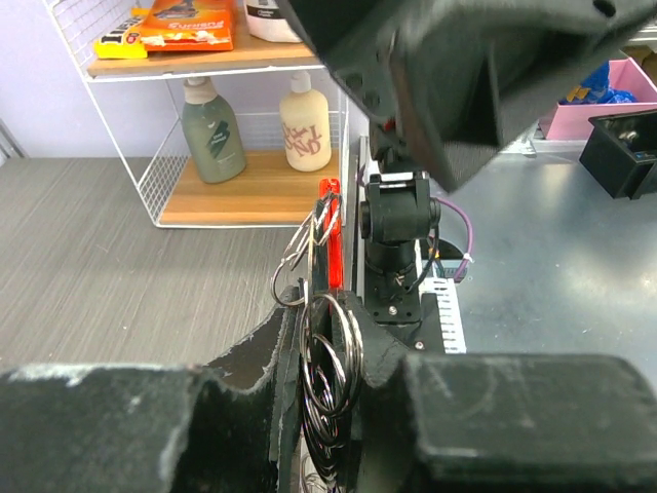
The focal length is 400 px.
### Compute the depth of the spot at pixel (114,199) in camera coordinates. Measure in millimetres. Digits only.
695

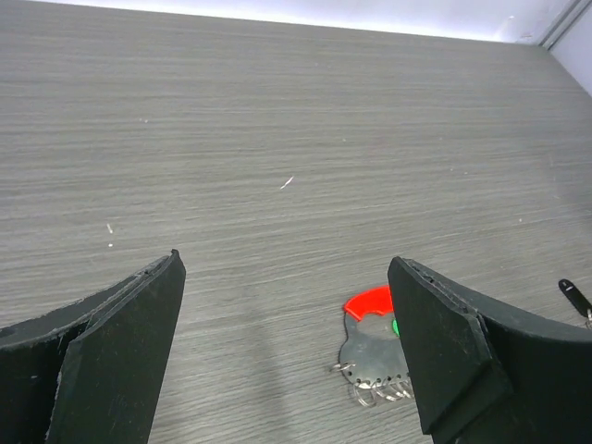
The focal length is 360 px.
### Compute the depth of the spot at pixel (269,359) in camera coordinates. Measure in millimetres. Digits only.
302

